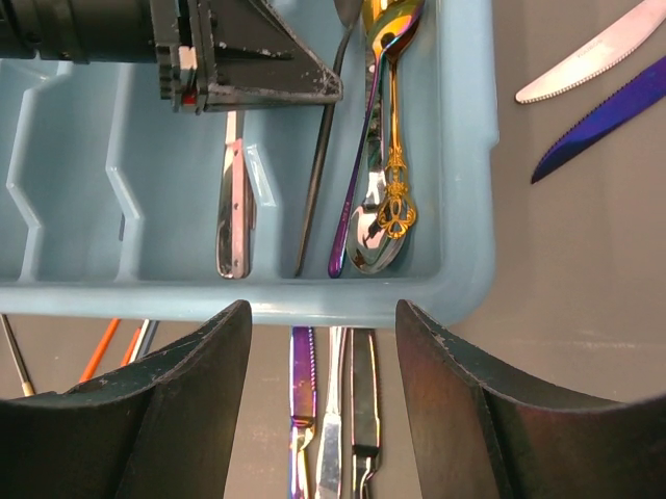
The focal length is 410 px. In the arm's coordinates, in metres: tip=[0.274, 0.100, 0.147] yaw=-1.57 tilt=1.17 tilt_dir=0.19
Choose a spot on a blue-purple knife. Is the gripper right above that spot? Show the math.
Blue-purple knife: pixel (646, 88)
Going straight down, the gripper lands at: (362, 319)
Error right in the image ≈ 0.154 m
Error up in the image ≈ 0.139 m
Image right, in the arm's axes = (cos(yaw), sin(yaw)) = (cos(-1.57), sin(-1.57)) = (0.001, -1.000)
Image up, in the arm's axes = (-sin(yaw), cos(yaw)) = (1.000, 0.001)
Move = error right × image right + error up × image up = 0.154 × (0.001, -1.000) + 0.139 × (1.000, 0.001) = (0.139, -0.154) m
Target = tip + move = (0.274, 0.100) + (0.139, -0.154) = (0.413, -0.054) m
Distance to move = √(0.139² + (-0.154)²) = 0.207 m
Lined up (within 0.02 m)? 0.207 ≥ 0.02, so no
